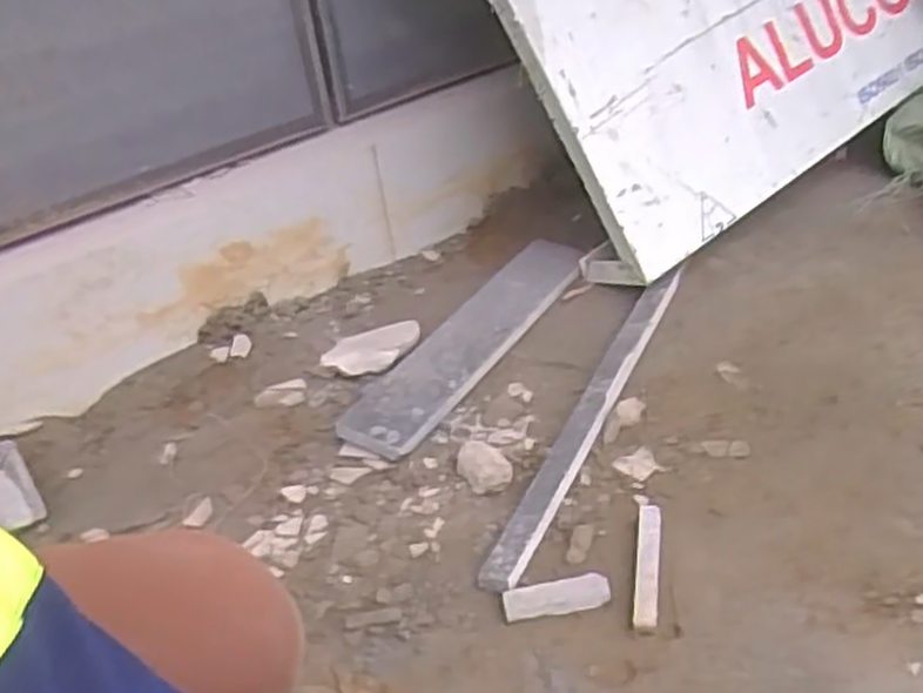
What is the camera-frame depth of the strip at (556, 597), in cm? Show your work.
Opposite edges: (504, 609), (610, 587)
Physical span across the line of sight ~ 9.6 cm
Span in the image = sqrt((610 - 504)**2 + (609 - 587)**2) = 108 px
Focal length ~ 890 px
Distance = focal length * physical span / span in the image = 890 * 9.6 / 108 = 79.1 cm
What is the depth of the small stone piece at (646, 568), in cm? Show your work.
Opposite edges: (649, 504), (644, 630)
Physical span across the line of sight ~ 11.3 cm
Span in the image = sqrt((649 - 644)**2 + (630 - 504)**2) = 126 px
Distance = focal length * physical span / span in the image = 890 * 11.3 / 126 = 79.8 cm
